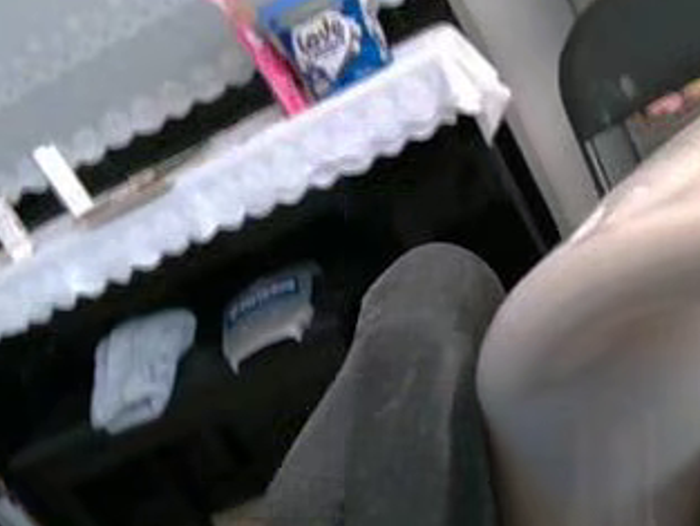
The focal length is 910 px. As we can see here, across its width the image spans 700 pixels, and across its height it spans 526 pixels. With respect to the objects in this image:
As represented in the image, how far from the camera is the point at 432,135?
1323 millimetres

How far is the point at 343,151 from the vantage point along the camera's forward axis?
52.83 inches

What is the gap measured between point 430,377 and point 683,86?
1.123 metres

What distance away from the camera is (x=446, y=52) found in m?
1.274

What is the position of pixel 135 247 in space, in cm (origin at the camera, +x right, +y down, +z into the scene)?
(-32.4, -2.5, 145.7)

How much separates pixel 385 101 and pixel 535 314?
1270 millimetres

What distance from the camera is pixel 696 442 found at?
0.063m

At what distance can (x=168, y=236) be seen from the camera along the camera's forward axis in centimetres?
144.0

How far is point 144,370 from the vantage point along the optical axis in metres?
1.481

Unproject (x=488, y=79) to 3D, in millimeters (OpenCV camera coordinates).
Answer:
(204, -269, 1307)

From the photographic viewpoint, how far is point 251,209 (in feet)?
4.590

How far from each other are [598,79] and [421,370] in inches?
44.33

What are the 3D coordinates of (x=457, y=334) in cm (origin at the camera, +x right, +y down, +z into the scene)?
(0.9, 0.6, 7.6)

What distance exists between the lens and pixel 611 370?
0.195ft

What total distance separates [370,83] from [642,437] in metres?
1.287

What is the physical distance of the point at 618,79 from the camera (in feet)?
3.666
